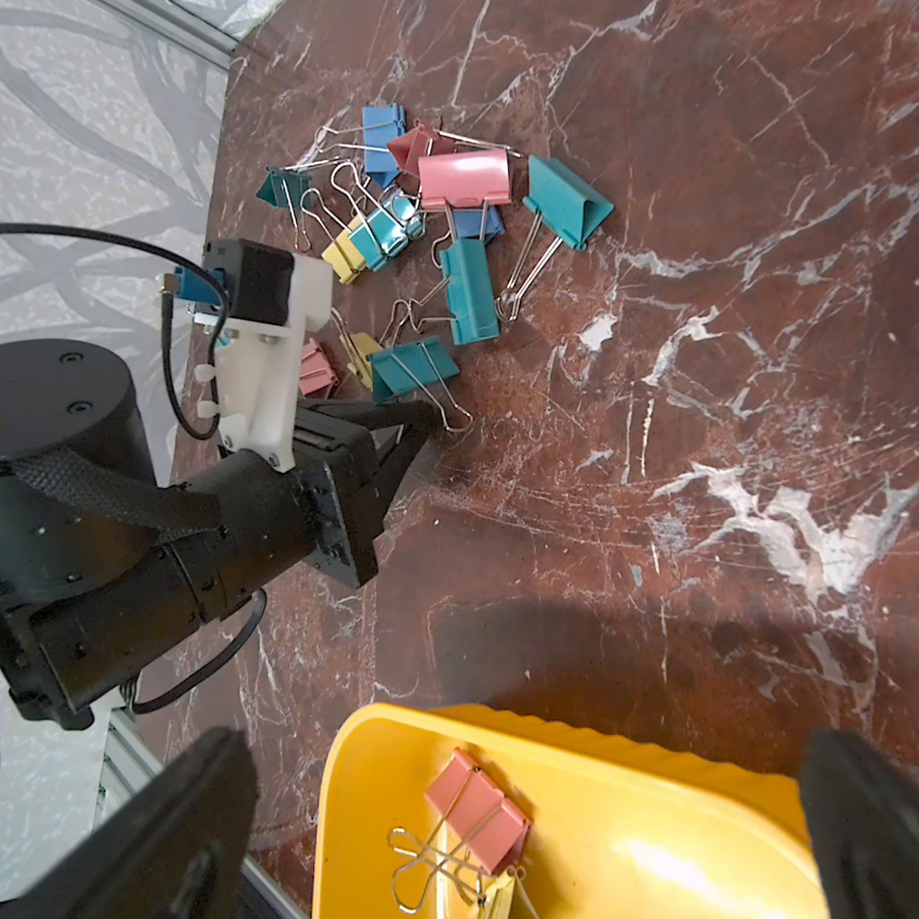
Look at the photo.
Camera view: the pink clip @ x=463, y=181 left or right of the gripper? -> left
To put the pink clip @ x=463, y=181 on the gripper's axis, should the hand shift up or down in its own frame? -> Up
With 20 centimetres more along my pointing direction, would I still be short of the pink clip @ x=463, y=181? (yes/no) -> Yes
